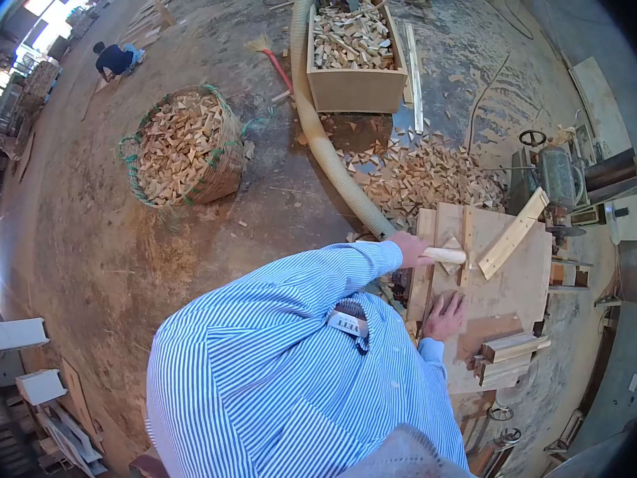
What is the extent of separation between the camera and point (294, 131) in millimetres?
1630

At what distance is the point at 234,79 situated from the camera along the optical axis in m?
1.70

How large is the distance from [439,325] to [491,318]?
0.23 meters

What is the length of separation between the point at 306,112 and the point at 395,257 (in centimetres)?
128.8

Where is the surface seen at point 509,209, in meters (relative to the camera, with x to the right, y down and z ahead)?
(1.191, -0.186, 1.173)

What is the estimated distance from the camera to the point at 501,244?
626 mm

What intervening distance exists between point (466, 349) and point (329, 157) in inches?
51.71

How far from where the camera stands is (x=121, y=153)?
111.3 cm

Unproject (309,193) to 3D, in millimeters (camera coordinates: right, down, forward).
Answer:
(-59, -292, 1571)

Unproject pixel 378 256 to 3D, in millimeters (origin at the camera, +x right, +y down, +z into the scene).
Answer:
(132, 37, 528)

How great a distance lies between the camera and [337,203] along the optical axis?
1545 mm

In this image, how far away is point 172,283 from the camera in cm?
164.0

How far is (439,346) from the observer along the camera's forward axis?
582mm

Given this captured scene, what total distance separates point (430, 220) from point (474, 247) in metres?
0.17

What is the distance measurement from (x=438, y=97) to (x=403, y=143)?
0.59 metres

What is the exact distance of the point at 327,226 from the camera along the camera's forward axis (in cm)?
154.0

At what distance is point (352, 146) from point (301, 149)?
0.35 m

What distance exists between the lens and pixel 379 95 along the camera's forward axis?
1.34 meters
